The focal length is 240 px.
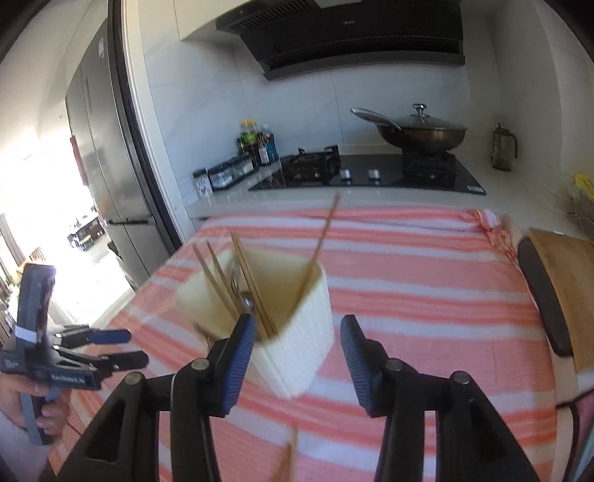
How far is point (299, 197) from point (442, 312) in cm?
46.3

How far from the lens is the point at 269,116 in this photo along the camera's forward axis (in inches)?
43.04

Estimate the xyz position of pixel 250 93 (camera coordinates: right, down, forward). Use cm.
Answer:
(-24.1, -77.9, 104.9)

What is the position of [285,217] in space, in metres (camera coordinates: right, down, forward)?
(-0.029, -0.062, 0.615)

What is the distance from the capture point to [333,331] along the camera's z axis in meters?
0.29

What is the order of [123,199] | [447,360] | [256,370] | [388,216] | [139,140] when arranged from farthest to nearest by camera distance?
[123,199] > [139,140] > [388,216] > [447,360] > [256,370]

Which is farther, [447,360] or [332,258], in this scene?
[332,258]

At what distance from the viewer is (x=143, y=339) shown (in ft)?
1.16

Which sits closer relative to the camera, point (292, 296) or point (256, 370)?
point (256, 370)

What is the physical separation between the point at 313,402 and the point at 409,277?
257mm

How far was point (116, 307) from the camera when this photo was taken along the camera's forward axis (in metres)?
2.09

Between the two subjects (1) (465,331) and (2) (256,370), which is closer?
(2) (256,370)

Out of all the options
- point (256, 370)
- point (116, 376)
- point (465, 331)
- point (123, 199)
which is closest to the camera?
point (256, 370)

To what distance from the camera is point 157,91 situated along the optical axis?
0.62 metres

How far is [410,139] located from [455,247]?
0.35 m

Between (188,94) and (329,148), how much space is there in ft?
2.06

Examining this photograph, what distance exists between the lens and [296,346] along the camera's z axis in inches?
8.14

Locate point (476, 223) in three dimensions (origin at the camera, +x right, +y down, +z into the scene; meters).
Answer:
(0.399, -0.046, 0.416)

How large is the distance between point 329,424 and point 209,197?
2.720 feet

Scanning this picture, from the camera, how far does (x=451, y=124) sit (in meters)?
0.55

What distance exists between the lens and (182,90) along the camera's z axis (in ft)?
2.38

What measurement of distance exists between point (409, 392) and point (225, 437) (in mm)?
260

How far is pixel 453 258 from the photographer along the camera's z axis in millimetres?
384
